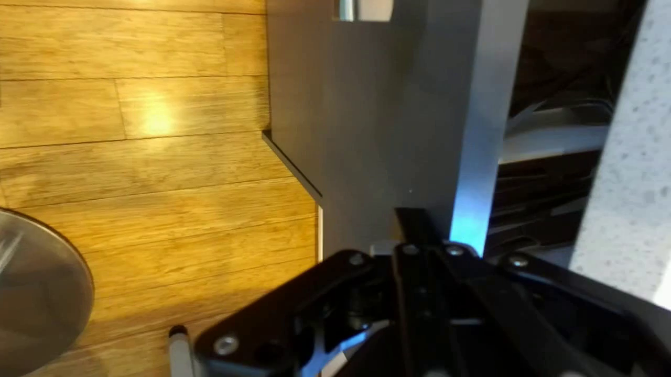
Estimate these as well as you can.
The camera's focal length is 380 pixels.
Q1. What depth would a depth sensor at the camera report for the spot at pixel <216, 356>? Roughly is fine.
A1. 8 centimetres.

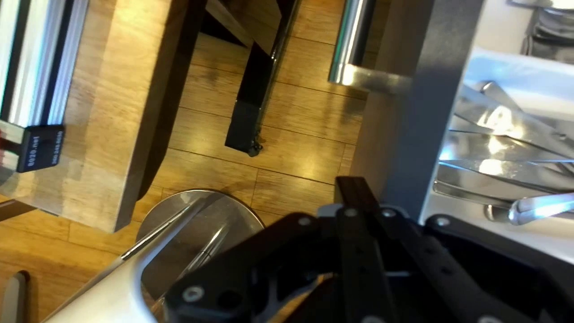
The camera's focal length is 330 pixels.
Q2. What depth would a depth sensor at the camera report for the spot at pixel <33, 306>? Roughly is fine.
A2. 134 centimetres.

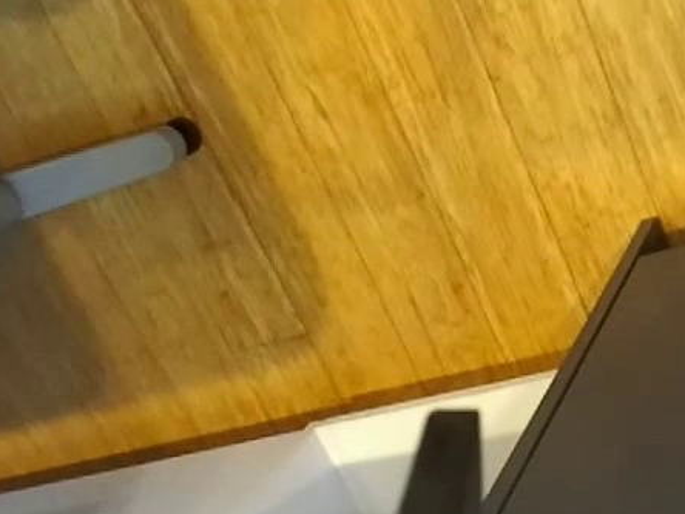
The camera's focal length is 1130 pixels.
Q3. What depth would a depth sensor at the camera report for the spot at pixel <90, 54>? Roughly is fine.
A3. 165 centimetres.

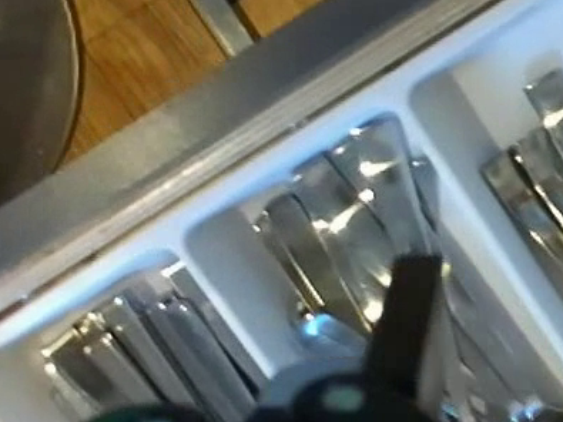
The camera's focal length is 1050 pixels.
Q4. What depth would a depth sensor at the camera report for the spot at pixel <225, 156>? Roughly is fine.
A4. 41 centimetres.

